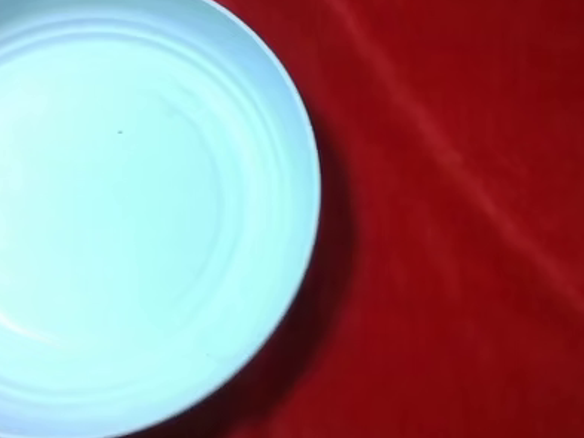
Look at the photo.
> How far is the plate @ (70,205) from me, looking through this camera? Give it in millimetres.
Around 429 mm
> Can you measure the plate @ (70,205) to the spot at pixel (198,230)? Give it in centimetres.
Around 6.3 cm
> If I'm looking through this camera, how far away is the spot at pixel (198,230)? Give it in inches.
Around 16.7 in
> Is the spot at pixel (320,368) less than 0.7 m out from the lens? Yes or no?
Yes
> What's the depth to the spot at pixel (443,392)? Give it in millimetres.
Around 407 mm
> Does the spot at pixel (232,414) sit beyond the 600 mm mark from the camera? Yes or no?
No
